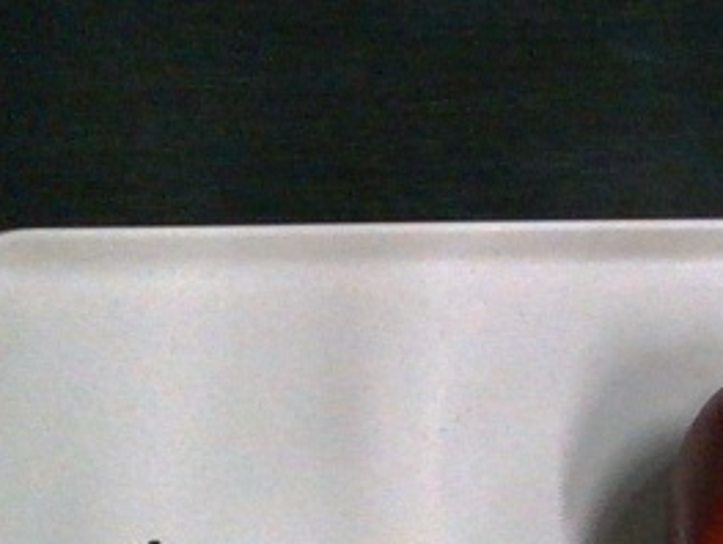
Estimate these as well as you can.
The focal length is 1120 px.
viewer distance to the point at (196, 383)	28.7 centimetres
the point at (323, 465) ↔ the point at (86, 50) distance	14.9 centimetres
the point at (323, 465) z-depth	27.3 centimetres
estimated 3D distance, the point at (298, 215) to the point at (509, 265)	6.0 centimetres
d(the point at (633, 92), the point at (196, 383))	14.6 centimetres
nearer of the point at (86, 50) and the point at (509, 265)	the point at (509, 265)
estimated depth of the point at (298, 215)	30.7 centimetres
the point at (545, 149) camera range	30.7 centimetres
